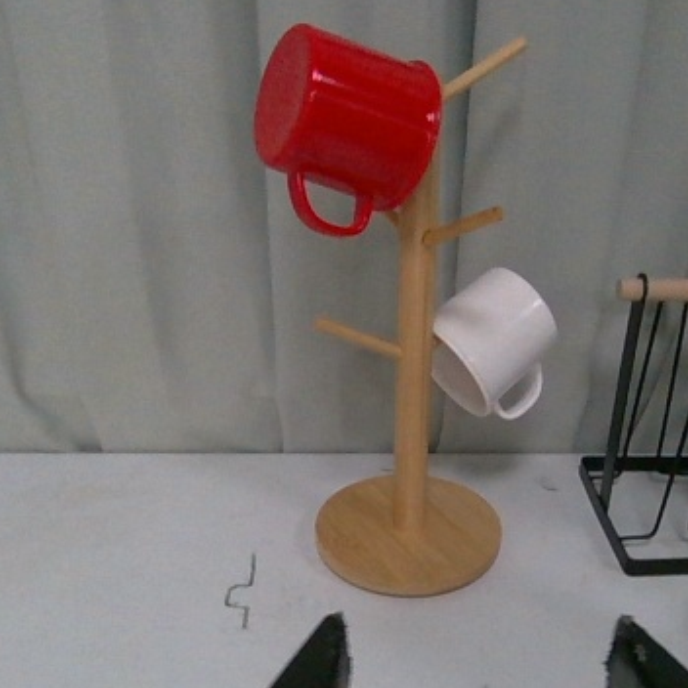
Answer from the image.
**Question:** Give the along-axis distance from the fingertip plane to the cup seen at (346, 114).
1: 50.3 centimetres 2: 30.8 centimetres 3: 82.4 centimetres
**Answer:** 2

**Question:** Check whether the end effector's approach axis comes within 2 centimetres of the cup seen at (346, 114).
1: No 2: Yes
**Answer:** 1

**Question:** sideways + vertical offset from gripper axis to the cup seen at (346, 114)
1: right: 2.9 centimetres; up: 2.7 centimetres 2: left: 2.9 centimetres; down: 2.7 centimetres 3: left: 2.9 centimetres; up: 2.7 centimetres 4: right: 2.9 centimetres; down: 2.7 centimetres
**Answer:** 3

